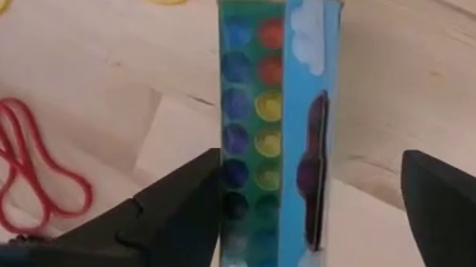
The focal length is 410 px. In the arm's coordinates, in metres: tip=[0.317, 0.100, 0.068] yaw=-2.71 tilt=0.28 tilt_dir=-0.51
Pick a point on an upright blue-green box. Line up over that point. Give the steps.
Upright blue-green box: pixel (268, 118)
Where the gripper would land: (322, 163)
Gap right in the picture: about -0.011 m
Gap up in the picture: about 0.015 m
Picture right, in the arm's axes = (cos(yaw), sin(yaw)) = (cos(-2.71), sin(-2.71)) = (-0.908, -0.418)
Picture up, in the arm's axes = (-sin(yaw), cos(yaw)) = (0.418, -0.908)
Move = gap right * picture right + gap up * picture up = -0.011 * (-0.908, -0.418) + 0.015 * (0.418, -0.908) = (0.016, -0.009) m
New position = tip + move = (0.317, 0.100) + (0.016, -0.009) = (0.333, 0.091) m
Length of the move = sqrt(0.016^2 + (-0.009)^2) = 0.018 m
Already lined up (within 0.02 m)? 0.018 < 0.02, so yes
